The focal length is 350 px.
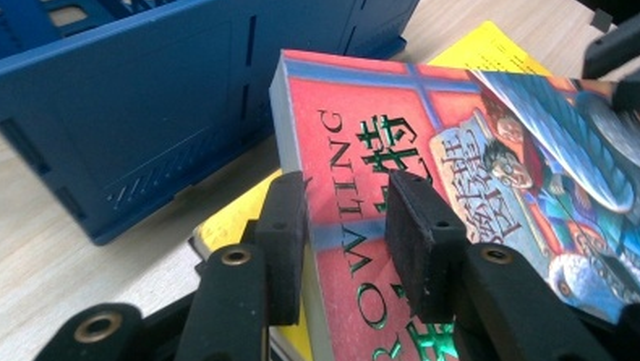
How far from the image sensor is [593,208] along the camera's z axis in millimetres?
134

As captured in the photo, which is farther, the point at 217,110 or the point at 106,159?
the point at 217,110

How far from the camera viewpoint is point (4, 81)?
0.079 metres

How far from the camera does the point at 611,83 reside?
0.193m

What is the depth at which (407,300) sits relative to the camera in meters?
0.087

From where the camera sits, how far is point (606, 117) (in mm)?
175

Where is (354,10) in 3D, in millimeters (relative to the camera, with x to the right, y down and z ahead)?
(18, -92, 189)

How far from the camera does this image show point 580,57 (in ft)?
1.171

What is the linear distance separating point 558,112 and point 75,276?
22.7 centimetres

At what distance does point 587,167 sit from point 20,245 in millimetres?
243

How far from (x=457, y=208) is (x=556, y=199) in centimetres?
4.8

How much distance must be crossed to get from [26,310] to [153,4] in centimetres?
15.0

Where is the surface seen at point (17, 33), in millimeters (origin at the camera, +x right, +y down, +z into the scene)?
(-128, -62, 145)

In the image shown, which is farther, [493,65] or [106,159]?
[493,65]

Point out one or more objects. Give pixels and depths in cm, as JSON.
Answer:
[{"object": "illustrated book", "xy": [456, 170], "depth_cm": 12.0}]

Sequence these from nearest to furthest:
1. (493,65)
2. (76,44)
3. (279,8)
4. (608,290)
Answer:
(76,44), (608,290), (279,8), (493,65)

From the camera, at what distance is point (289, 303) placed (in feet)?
0.246

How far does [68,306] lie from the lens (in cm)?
13.9
